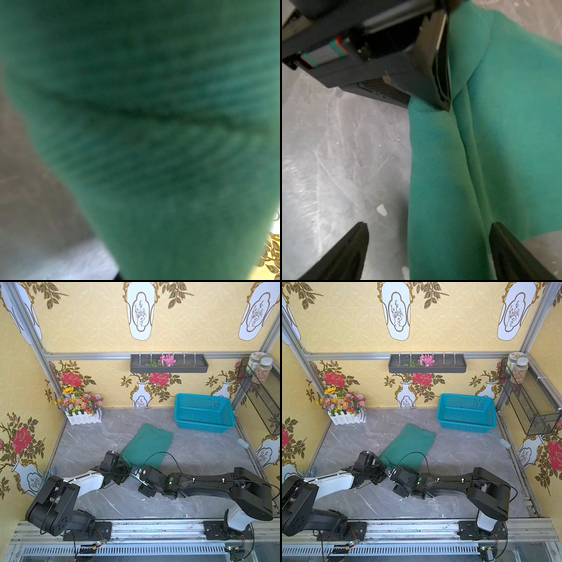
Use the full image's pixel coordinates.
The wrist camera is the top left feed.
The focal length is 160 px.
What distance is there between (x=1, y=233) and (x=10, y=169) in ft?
0.07

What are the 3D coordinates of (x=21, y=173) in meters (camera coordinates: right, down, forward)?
(-0.036, 0.010, 0.056)

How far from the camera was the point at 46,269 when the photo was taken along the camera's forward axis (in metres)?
0.08

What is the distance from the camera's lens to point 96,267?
98 millimetres

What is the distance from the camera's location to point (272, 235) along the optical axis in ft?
1.90

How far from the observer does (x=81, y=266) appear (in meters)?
0.09

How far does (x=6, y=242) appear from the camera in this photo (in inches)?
2.43

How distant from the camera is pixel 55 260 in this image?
78mm

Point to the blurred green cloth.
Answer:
(158, 145)

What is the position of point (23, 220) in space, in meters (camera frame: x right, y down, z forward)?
(-0.039, 0.026, 0.062)

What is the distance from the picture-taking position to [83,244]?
84mm

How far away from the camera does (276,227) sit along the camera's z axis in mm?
576
